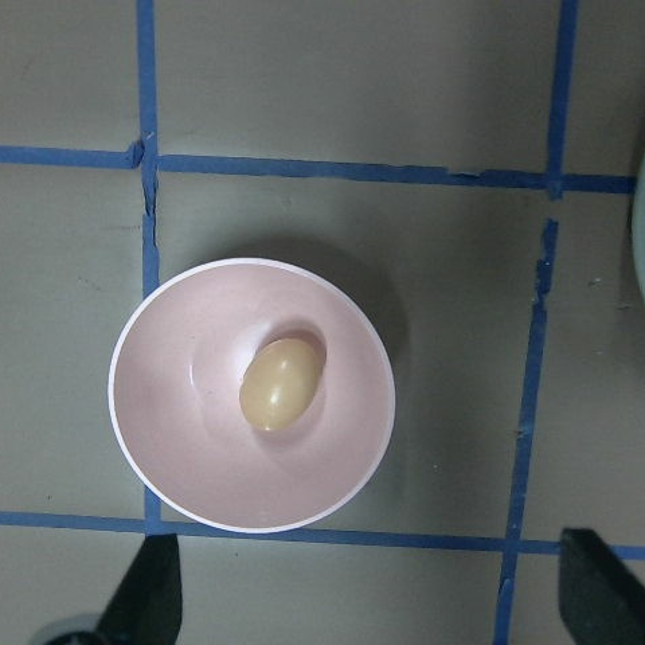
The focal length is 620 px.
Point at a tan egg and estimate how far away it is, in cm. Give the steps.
Position in the image: (281, 376)
Endpoints: (257, 428), (301, 340)
Size in the image = sqrt((301 - 257)^2 + (428 - 340)^2) = 98 px
Actual size: about 5.7 cm
Distance from the camera = focal length * actual size / size in the image = 620 * 5.7 / 98 = 36.1 cm
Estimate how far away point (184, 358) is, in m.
0.382
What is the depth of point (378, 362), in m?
0.325
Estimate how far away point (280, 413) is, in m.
0.360
